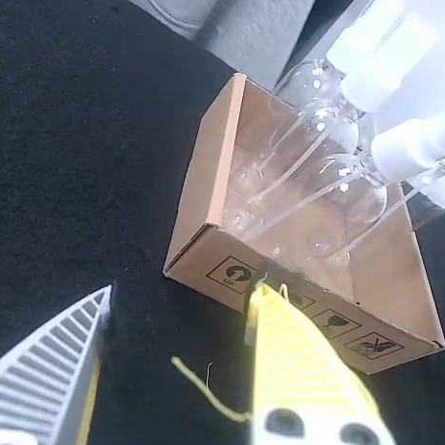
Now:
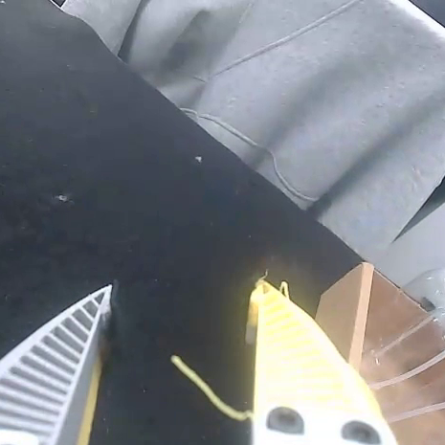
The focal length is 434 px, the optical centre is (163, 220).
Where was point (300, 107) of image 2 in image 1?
out of view
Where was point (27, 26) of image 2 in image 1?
out of view
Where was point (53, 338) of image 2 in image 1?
on the gripper
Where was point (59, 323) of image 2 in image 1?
on the gripper
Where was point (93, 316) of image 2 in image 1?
on the gripper
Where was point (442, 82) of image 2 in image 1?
out of view
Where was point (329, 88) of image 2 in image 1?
out of view
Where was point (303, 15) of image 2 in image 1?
out of view
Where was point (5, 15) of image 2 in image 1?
out of view
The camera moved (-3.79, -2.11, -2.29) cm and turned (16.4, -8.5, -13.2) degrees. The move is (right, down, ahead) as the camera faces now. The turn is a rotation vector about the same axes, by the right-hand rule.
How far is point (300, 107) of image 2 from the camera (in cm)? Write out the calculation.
Same point in image 1: out of view, so can't triangulate
Depth by eye ≈ 61.0 cm
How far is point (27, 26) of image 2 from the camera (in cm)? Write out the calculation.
Same point in image 1: out of view, so can't triangulate
Depth by eye ≈ 41.3 cm
